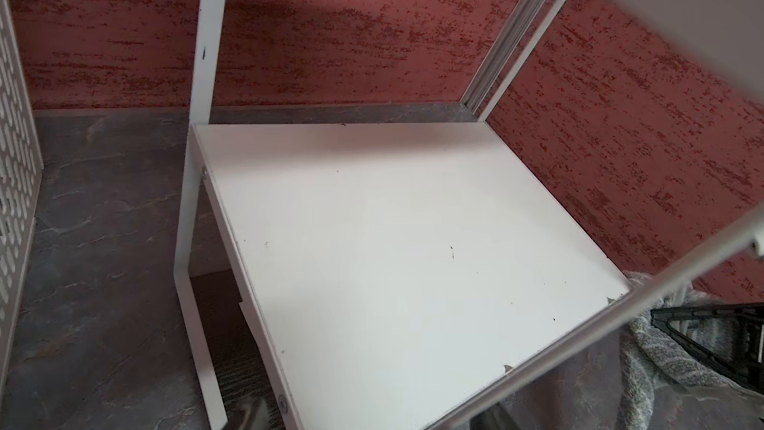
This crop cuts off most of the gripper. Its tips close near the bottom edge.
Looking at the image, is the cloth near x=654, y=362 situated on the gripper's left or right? right
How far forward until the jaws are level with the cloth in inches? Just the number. 6.7
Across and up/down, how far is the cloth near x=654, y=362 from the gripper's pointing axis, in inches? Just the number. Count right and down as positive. (9.6, 6.8)
